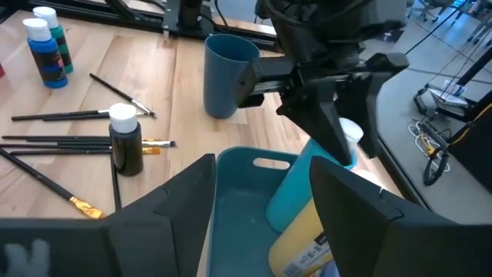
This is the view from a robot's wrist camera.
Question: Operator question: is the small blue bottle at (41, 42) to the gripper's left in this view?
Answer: yes

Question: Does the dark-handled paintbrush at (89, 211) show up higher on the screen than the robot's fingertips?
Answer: no

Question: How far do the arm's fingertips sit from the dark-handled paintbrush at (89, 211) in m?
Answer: 0.26m

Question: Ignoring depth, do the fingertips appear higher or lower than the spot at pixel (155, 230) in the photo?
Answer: higher

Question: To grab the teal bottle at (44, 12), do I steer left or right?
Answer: left

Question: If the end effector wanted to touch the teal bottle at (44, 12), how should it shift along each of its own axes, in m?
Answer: 0.31m left / 0.10m up / 0.31m forward

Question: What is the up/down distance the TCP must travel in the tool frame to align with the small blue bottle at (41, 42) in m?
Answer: 0.06m up

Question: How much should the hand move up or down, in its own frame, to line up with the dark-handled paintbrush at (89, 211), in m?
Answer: 0.12m down

